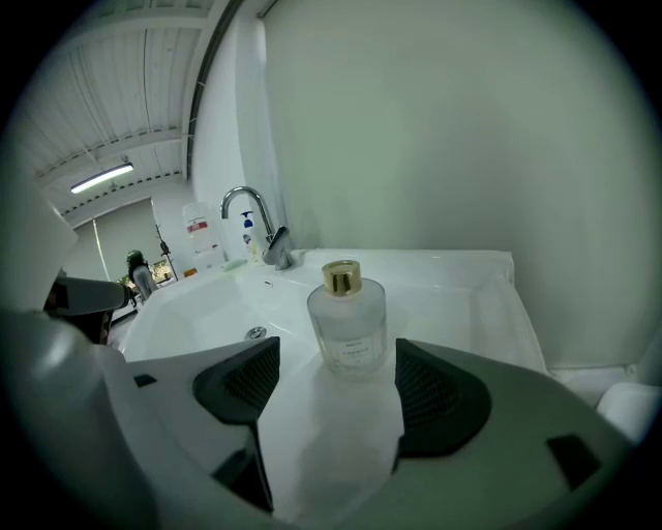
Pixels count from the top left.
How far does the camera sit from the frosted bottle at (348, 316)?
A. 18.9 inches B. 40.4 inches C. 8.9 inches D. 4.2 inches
D
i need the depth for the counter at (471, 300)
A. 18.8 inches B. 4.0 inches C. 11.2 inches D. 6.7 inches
D
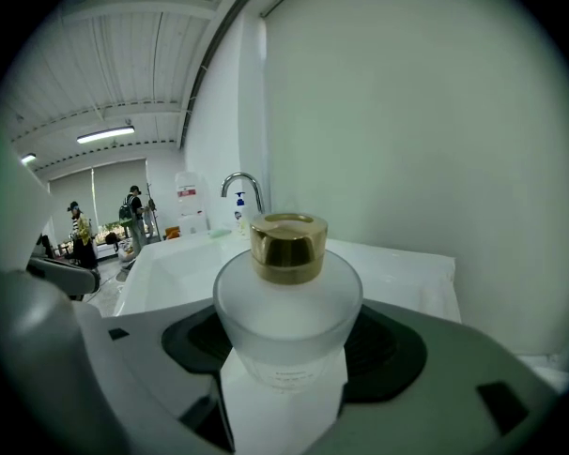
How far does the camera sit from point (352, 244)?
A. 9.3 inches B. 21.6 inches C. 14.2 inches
C
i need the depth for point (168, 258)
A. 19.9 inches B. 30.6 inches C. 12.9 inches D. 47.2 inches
A
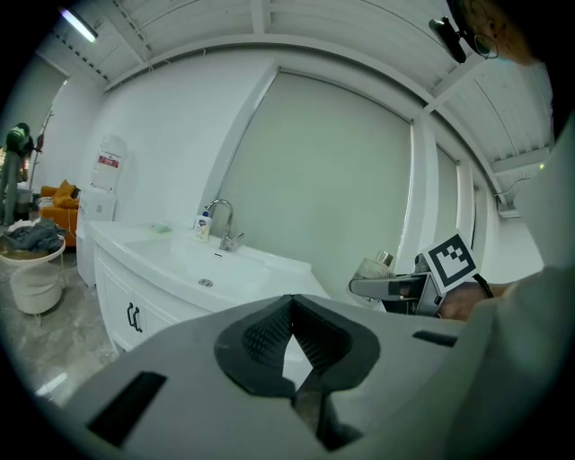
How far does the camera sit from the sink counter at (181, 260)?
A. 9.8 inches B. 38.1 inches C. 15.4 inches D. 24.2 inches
D
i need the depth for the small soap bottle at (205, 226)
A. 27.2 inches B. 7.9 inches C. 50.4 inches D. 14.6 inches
A
